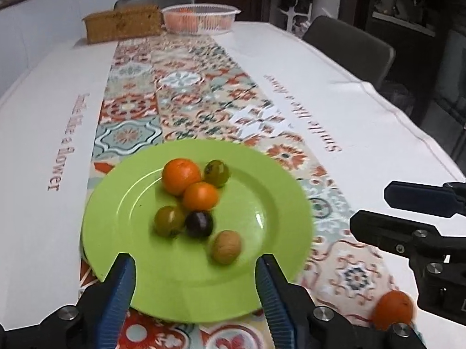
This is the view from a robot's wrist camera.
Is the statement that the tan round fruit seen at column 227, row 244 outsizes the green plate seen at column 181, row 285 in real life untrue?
Yes
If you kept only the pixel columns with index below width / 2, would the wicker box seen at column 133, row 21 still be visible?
Yes
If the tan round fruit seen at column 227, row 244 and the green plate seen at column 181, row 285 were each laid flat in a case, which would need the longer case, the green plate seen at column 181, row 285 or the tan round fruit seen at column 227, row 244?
The green plate
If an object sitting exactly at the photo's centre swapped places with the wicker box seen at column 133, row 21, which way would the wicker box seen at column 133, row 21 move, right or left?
Right
